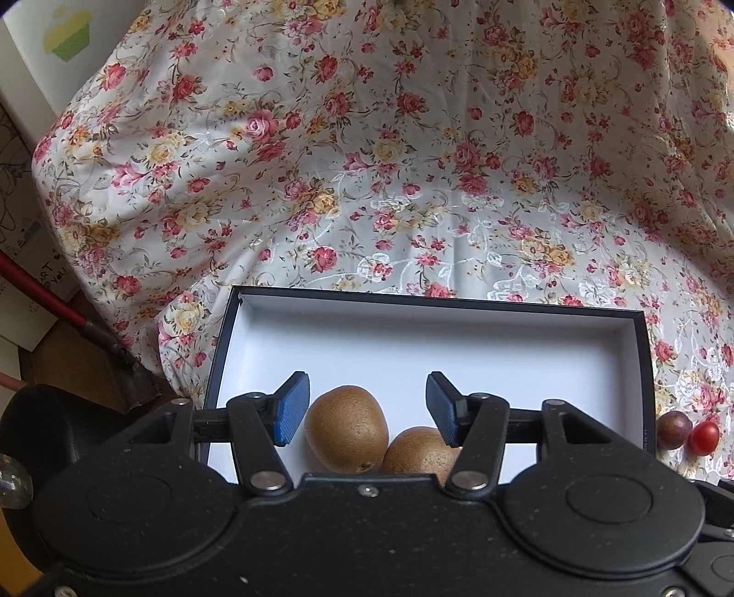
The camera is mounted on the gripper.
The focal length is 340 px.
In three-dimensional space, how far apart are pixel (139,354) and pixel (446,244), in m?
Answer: 0.351
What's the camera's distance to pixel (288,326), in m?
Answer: 0.270
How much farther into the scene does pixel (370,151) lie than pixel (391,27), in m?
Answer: 0.082
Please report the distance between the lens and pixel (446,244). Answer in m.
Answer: 0.301
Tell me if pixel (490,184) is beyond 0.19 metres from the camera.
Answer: yes
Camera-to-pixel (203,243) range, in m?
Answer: 0.286
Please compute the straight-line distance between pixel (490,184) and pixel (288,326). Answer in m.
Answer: 0.246
